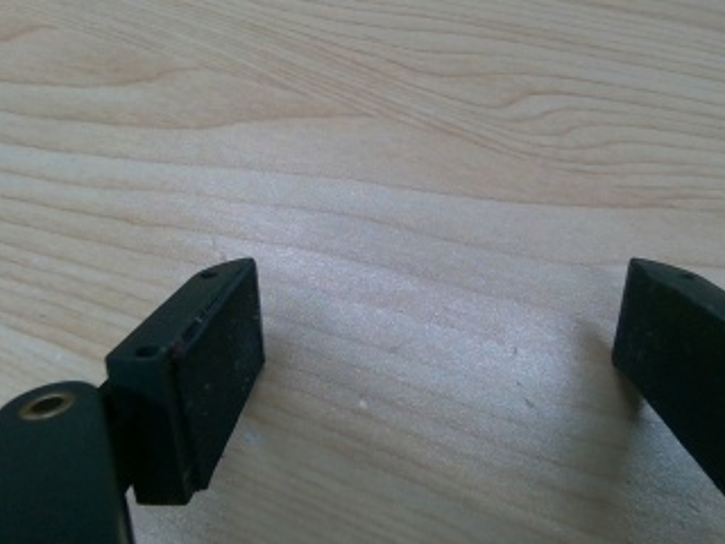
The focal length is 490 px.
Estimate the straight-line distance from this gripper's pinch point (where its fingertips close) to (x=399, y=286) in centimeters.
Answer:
0.9

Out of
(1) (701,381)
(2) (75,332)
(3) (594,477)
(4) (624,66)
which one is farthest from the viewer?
(4) (624,66)

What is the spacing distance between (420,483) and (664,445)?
49mm

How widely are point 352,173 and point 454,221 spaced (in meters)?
0.029

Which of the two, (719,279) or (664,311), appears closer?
(664,311)

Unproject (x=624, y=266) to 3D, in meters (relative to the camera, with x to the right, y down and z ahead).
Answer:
(0.061, -0.001, 0.111)

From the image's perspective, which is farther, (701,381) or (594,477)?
(594,477)

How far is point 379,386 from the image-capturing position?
0.336 feet

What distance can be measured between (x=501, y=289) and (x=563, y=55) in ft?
0.267

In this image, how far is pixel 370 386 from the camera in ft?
0.336

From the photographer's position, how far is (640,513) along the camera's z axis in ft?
0.289

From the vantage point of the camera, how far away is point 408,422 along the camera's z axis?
99 mm

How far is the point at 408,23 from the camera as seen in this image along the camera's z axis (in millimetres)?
153

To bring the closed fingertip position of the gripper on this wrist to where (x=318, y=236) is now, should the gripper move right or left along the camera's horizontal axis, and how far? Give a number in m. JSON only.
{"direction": "left", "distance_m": 0.027}

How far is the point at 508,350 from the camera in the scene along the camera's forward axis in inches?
4.09

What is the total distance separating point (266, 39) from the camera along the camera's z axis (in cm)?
15.3

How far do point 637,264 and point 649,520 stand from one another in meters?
0.048

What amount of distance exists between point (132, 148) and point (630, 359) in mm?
131

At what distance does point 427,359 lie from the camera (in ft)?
0.342

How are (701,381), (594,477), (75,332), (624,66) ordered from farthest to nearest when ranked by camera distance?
(624,66), (75,332), (594,477), (701,381)

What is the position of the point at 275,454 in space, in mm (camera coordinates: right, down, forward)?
(-17, 36, 98)

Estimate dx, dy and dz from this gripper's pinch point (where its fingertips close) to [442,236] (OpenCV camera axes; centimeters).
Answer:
(0.2, -1.5, 0.6)

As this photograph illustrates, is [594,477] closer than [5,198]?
Yes

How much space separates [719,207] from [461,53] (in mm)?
83

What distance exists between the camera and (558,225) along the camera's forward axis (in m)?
0.117

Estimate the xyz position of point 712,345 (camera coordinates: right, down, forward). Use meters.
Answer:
(0.049, 0.010, 0.065)

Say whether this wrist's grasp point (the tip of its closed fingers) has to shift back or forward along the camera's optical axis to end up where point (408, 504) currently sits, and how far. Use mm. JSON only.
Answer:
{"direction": "back", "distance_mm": 19}
